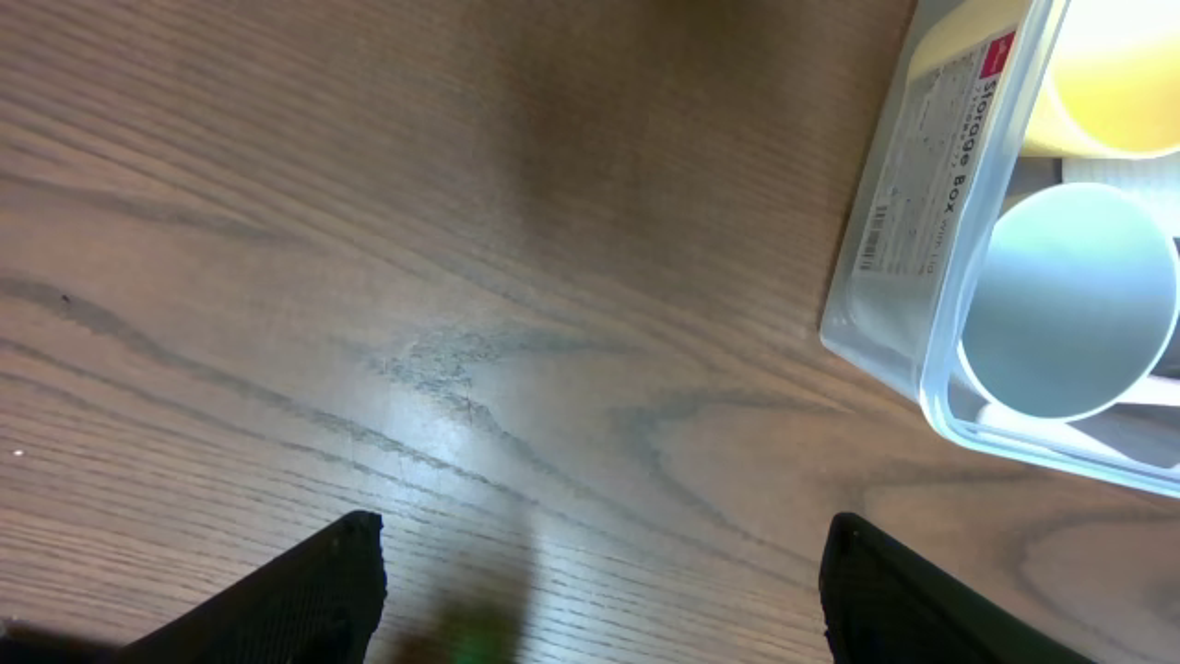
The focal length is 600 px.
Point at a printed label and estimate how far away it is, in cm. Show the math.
Pixel: (932, 157)
Opposite edges: (898, 273), (963, 54)
Apparent span = sqrt((963 - 898)^2 + (273 - 54)^2) = 228 px
Real span ≈ 7.4 cm
Depth = focal length * real span / apparent span = 600 * 7.4 / 228 = 19.5 cm
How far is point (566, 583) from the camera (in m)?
0.282
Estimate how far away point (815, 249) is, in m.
0.266
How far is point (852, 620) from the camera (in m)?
0.083
